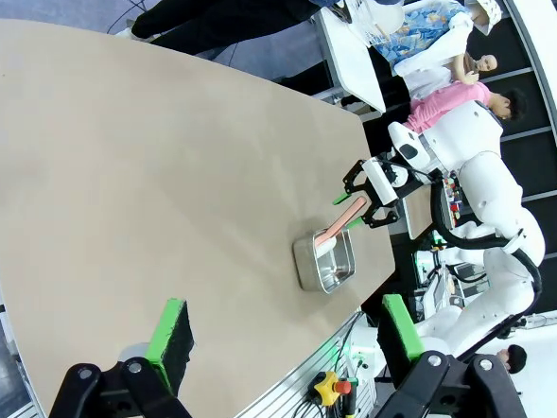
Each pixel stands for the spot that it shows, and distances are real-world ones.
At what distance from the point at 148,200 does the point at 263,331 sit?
29.5 centimetres

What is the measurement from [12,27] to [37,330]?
0.355 m

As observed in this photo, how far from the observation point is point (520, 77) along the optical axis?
10.869 feet

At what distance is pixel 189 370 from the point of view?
1.381ft

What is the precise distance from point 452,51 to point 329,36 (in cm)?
99.9

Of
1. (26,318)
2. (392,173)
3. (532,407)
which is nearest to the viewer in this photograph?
(26,318)

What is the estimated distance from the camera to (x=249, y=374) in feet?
1.675

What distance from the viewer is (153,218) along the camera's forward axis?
43.2 centimetres

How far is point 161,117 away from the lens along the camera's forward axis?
0.474 m

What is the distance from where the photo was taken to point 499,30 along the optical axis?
3.422m

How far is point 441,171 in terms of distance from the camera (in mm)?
545

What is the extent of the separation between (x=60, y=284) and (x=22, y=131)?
0.568 feet

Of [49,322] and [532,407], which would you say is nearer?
[49,322]

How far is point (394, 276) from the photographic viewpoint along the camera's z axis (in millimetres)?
2195

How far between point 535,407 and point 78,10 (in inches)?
163.38

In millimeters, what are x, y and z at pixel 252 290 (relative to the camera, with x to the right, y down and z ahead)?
(-43, 137, 564)

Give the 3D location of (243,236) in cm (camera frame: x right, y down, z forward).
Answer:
(-5.9, 4.7, 57.2)

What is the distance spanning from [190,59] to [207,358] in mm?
486

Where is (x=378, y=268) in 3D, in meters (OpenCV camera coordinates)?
(0.326, 0.192, 1.076)

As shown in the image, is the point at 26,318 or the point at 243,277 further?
the point at 243,277

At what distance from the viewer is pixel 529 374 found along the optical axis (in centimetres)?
242.9

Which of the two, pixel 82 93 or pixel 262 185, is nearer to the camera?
pixel 82 93

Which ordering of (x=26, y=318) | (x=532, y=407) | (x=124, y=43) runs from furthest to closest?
(x=532, y=407), (x=124, y=43), (x=26, y=318)
